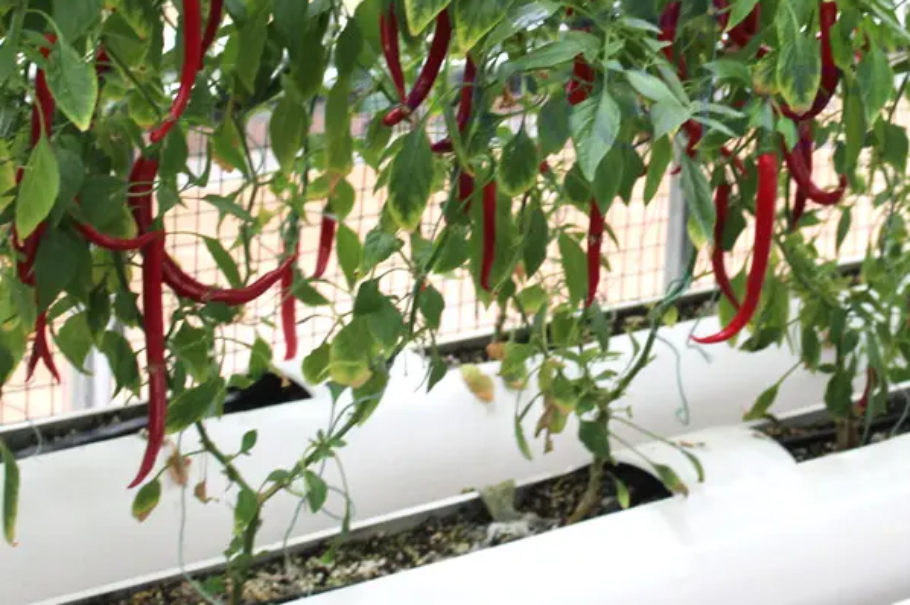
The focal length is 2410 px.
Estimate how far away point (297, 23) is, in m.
1.758
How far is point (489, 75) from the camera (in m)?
1.772
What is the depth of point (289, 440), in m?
2.291
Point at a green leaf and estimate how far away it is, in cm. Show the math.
Pixel: (411, 180)
Opposite edges: (404, 230), (419, 126)
Apparent size = sqrt((419 - 404)^2 + (230 - 126)^2) = 105 px
Real size ≈ 7.5 cm
Depth = focal length * real size / apparent size = 2410 * 7.5 / 105 = 172.1 cm
